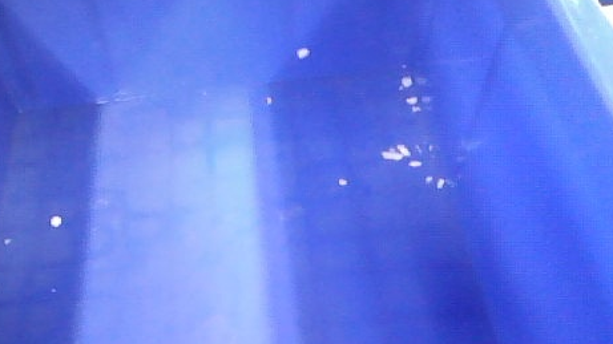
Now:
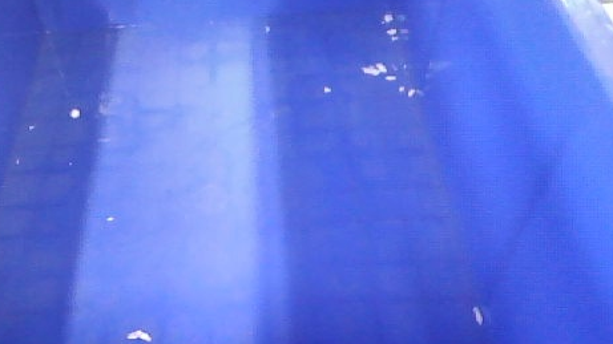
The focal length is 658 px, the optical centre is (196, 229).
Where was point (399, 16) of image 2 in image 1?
[419, 79]
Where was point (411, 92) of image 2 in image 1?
[440, 182]
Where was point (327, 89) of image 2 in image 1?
[343, 182]
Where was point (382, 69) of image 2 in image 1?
[404, 153]
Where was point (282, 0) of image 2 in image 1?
[285, 64]
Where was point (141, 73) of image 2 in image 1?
[129, 163]
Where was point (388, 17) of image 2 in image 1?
[407, 81]
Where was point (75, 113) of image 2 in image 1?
[55, 220]
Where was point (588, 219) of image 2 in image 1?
out of view
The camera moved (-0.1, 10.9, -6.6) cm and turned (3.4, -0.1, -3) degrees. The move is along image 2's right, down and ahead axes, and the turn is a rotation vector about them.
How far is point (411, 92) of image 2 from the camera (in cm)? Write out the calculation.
Match in image 1: (440, 182)
Lens distortion: small
With the camera's turn undone = (440, 182) rotated by (-3.4, 0.1, 3) degrees = (442, 234)
Shift in y = 234 − 92 = 142 px
Pixels from centre = 234 − 229 = 5 px
Depth = (focal length × move down − pixels from centre × move ahead) ÷ shift = (658 × 10.9 − 5 × (-6.6)) ÷ 142 = (7172.2 − (-33)) ÷ 142 = 7205.2 ÷ 142 = 50.7 cm
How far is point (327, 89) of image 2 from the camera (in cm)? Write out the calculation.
Match in image 1: (343, 182)
Lens distortion: small
With the camera's turn undone = (343, 182) rotated by (-3.4, 0.1, 3) degrees = (345, 229)
Shift in y = 229 − 89 = 140 px
Pixels from centre = 229 − 229 = 0 px
Depth = (focal length × move down − pixels from centre × move ahead) ÷ shift = (658 × 10.9 − 0 × (-6.6)) ÷ 140 = (7172.2 − 0) ÷ 140 = 7172.2 ÷ 140 = 51.2 cm
